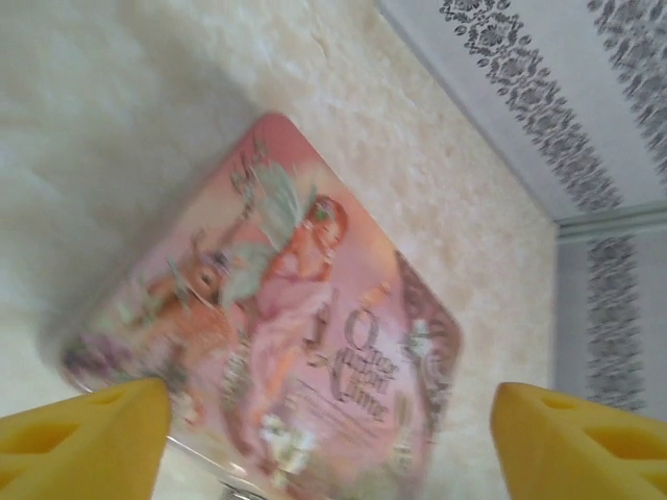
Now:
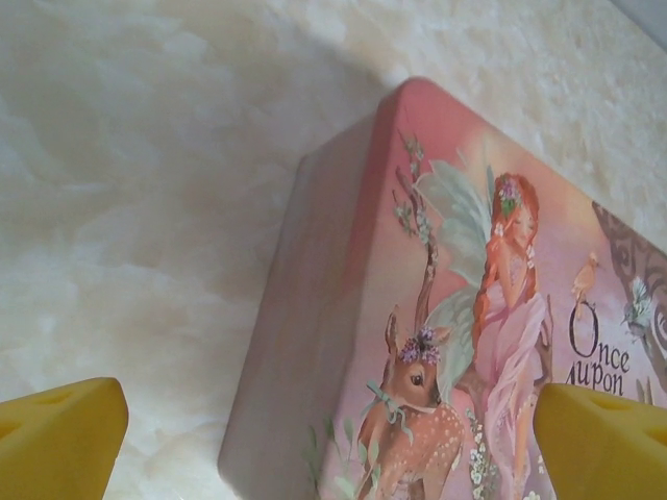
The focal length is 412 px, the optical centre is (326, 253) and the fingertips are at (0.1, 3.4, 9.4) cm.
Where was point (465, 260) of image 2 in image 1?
[273, 229]
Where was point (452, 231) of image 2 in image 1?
[270, 207]
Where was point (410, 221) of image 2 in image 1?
[239, 184]
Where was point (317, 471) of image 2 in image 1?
[107, 291]
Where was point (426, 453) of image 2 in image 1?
[195, 331]
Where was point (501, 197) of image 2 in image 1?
[317, 207]
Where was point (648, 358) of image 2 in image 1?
[412, 381]
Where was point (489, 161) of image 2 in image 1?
[315, 182]
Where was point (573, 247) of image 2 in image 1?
[370, 270]
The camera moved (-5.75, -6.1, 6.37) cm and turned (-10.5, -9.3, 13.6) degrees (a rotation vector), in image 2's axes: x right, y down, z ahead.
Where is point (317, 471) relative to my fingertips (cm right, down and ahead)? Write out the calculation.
In image 1: (107, 291)
Lens distortion: small
Corrected for the turn = (107, 291) rotated by (10.5, 9.3, -13.6) degrees = (193, 255)
Parallax in y = 255 - 471 = -216 px
Pixels from centre = 255 - 253 = 2 px
Depth = (focal length * move down - pixels from centre * move ahead) / parallax = (412 * (-6.1) - 2 * 6.37) / (-216) = (-2513.2 - 12.74) / (-216) = -2525.94 / (-216) = 11.7 cm
Right of the camera = (x - centre x) * depth / focal length = (317 - 326) * 11.7 / 412 = -0.3 cm
Down from the camera = (y - centre y) * depth / focal length = (471 - 253) * 11.7 / 412 = 6.2 cm
From the fingertips = (right, down, depth) - fingertips = (-0.3, 6.2, 11.7) - (0.1, 3.4, 9.4) = (-0.4, 2.8, 2.3) cm
Between the fingers? no
